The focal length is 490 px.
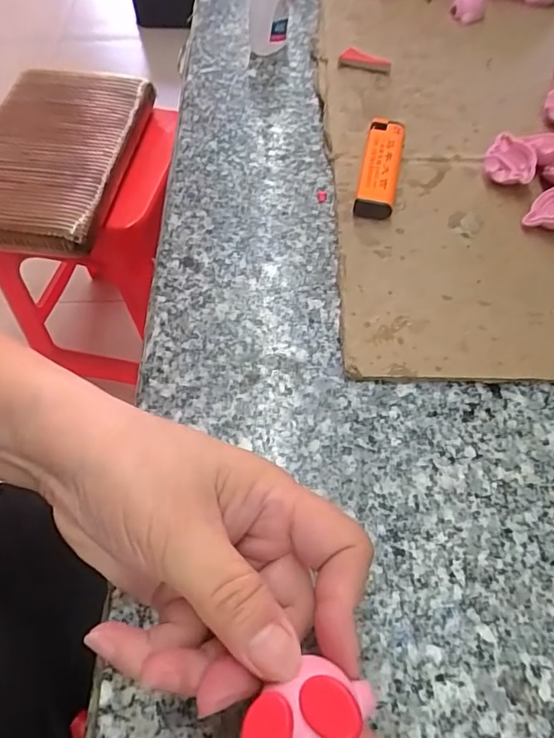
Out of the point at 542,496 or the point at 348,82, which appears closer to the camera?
the point at 542,496

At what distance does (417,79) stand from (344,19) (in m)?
0.10

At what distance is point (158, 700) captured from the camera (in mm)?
183

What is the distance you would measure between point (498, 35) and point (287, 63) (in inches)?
7.03

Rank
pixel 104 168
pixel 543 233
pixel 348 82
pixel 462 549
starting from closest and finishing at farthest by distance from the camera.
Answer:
pixel 462 549 < pixel 543 233 < pixel 348 82 < pixel 104 168

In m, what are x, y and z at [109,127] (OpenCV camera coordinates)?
(-0.248, -0.358, 0.731)

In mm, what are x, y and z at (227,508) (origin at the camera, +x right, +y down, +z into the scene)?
(-17, 47, 166)

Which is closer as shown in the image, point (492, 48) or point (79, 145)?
point (492, 48)

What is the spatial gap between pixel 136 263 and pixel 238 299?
0.55m

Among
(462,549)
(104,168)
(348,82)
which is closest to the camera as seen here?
(462,549)

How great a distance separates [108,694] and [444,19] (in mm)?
515

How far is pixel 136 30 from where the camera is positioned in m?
2.13

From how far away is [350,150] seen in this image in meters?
0.33

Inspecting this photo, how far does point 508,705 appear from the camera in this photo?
18.2cm

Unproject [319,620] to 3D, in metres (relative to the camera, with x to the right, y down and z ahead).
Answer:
(0.013, 0.080, 0.157)

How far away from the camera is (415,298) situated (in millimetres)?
271

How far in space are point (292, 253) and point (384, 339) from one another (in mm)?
79

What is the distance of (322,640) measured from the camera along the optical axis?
0.15 meters

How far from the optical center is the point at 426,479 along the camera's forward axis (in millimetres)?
225

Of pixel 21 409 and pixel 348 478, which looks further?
pixel 348 478

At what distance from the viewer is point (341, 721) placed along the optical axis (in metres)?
0.13

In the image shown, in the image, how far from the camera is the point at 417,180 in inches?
12.47

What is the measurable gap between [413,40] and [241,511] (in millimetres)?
415
